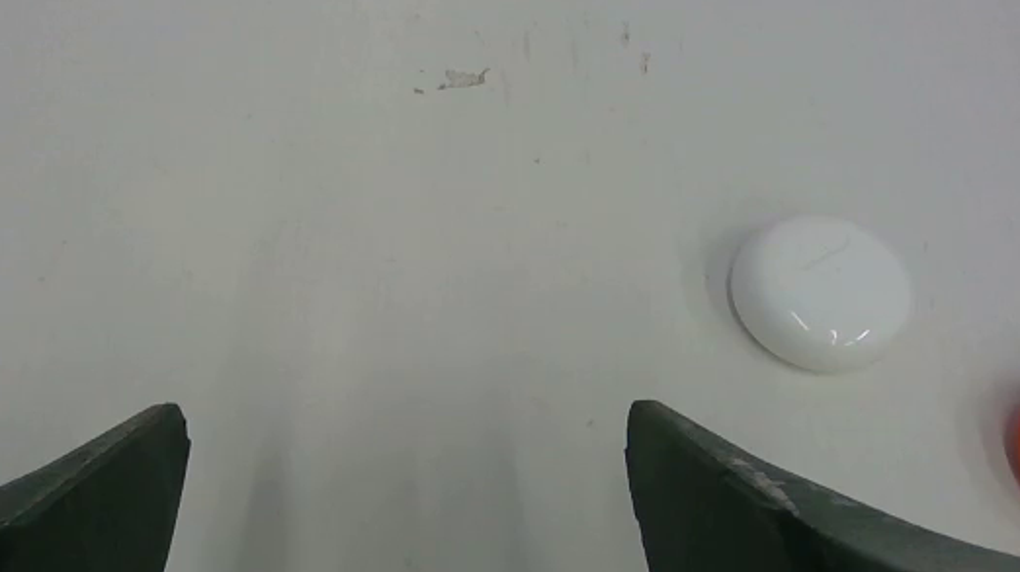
How wide does the hand have to open to take the white case in centimetres? Just the number.

4.7

Depth reading at the white case in centimetres? Just the number.

21.7

